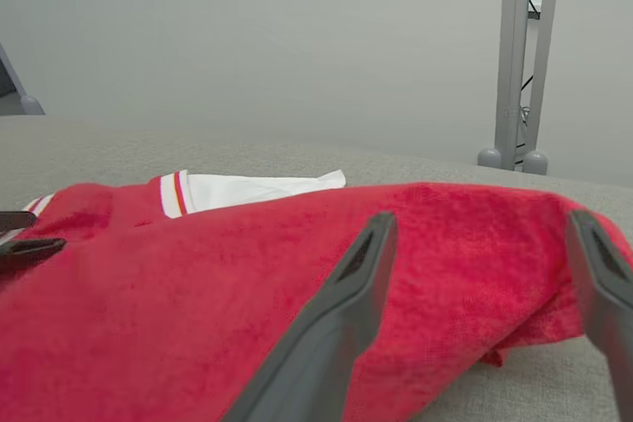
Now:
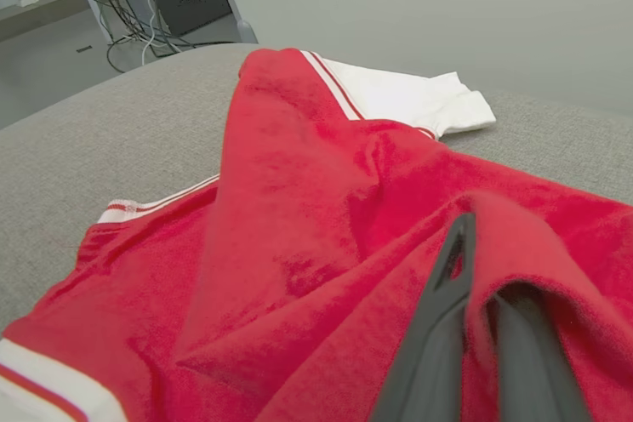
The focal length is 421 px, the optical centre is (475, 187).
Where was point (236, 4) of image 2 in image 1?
[20, 81]
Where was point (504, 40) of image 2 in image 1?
[298, 101]
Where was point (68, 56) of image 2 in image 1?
out of view
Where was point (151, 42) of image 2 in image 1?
out of view
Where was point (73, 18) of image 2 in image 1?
out of view
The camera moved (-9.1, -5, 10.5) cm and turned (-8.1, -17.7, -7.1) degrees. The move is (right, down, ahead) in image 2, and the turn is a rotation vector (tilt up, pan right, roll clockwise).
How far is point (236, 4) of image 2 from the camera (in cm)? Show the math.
Match in image 1: (20, 81)
Lens distortion: too large to triangulate
Estimated depth: about 89.3 cm
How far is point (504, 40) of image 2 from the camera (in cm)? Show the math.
Match in image 1: (298, 101)
Lens distortion: small
Without the rotation = (298, 101) rotated by (8.1, 17.7, 7.1) degrees = (448, 32)
Disparity in x = 448 - 504 = -56 px
Pixels from centre = 448 - 475 = -27 px
Depth = (focal length * move right - pixels from centre * move ahead) / disparity = (421 * (-9.1) - (-27) * 10.5) / (-56) = (-3831.1 - (-283.5)) / (-56) = -3547.6 / (-56) = 63.4 cm
